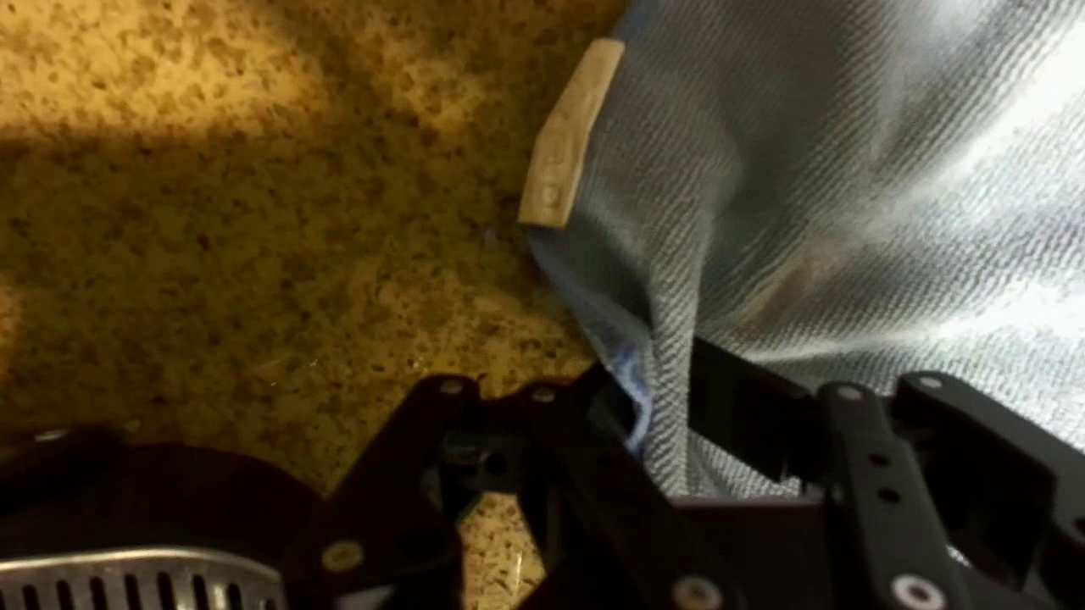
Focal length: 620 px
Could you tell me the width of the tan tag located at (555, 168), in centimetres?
about 1.1 cm
